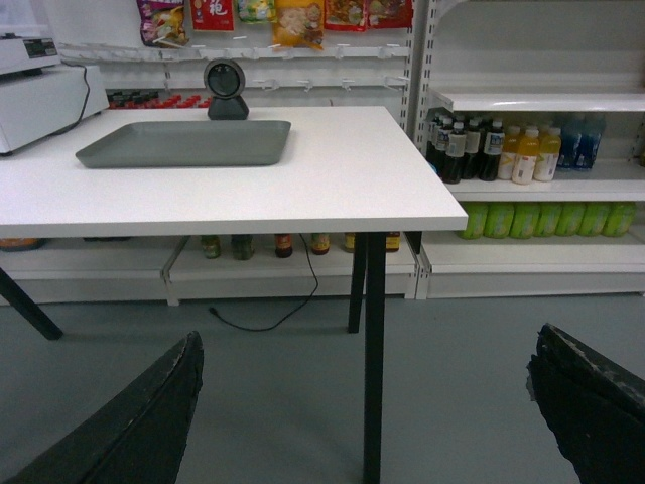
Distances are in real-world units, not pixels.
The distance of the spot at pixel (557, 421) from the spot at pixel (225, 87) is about 0.99 m.
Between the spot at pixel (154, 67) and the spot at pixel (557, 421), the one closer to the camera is the spot at pixel (557, 421).
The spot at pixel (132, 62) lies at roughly 1.47 m from the camera.
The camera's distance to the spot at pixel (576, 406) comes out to 0.08 m.
